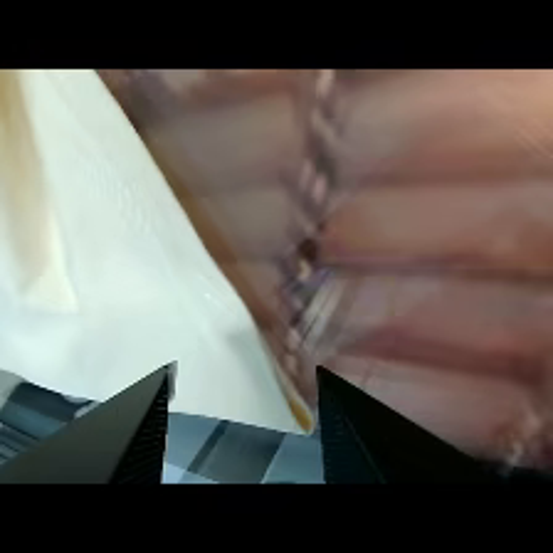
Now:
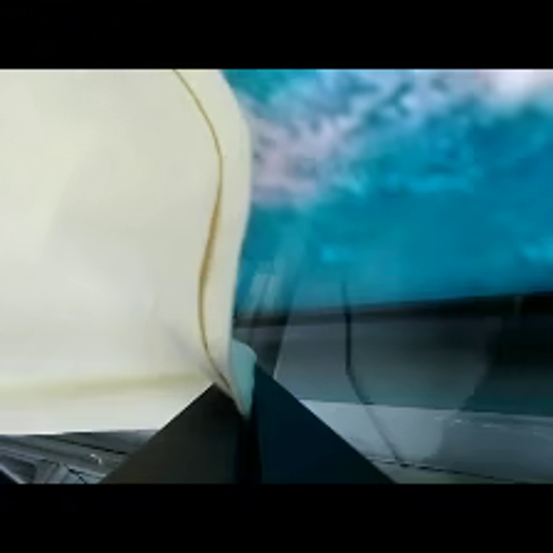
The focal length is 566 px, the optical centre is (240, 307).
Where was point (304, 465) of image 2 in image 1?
on the gripper
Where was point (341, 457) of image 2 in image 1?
on the gripper
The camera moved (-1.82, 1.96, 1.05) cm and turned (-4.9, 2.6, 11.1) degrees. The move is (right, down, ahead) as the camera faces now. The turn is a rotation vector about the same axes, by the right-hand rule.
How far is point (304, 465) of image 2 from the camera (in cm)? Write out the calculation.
In image 1: it moves with the camera, so can't triangulate
Depth by eye ≈ 10.6 cm
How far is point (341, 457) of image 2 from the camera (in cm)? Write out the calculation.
In image 1: it moves with the camera, so can't triangulate
Depth by eye ≈ 10.9 cm
